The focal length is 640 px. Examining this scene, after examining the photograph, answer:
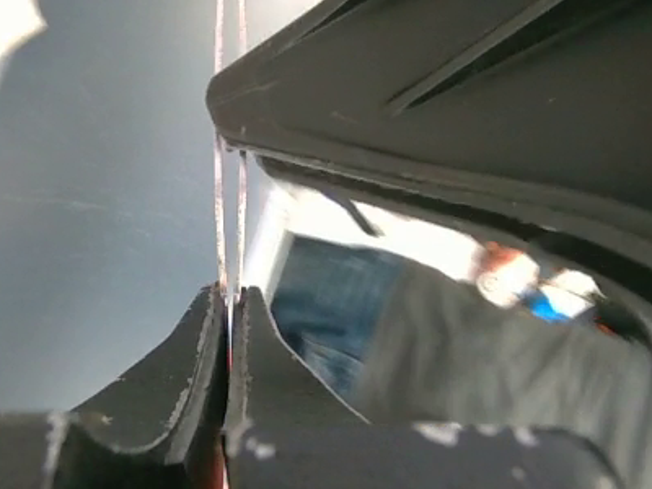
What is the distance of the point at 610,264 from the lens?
130 mm

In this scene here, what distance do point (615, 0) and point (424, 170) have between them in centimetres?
3.5

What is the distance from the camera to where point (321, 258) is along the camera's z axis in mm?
1040

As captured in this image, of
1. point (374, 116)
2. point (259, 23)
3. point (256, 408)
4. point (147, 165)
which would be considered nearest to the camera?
point (256, 408)

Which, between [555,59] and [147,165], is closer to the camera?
[555,59]

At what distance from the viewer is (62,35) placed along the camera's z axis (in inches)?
14.79

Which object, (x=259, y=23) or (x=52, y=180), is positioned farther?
(x=259, y=23)

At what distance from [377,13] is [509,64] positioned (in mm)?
24

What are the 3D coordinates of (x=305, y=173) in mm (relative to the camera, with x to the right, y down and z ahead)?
(-5, -16, 146)

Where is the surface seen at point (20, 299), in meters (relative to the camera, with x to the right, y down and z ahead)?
(-0.199, 0.036, 0.400)

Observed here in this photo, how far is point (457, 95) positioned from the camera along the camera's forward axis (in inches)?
3.95

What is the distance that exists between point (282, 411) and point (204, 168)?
0.52 metres

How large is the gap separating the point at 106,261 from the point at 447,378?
0.63m

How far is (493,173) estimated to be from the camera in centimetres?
9.6

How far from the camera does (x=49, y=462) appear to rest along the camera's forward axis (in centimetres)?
3.1

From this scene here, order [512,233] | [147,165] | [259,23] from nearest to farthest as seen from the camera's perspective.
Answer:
[512,233] → [147,165] → [259,23]

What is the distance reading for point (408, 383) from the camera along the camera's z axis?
0.97 m

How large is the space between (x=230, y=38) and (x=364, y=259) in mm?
540

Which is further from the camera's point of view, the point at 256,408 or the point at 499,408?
the point at 499,408

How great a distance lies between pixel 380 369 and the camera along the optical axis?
98.2cm

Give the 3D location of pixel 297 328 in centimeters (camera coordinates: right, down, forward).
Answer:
(-4.6, 13.1, 101.4)

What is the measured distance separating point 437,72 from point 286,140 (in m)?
0.03

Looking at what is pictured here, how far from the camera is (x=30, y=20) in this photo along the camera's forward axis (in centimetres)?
33.3
